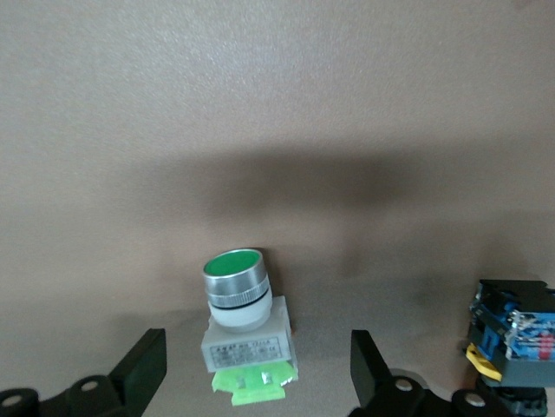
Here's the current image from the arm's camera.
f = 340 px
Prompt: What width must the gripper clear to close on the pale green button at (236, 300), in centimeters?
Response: 2.7

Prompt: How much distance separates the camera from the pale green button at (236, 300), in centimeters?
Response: 14.2

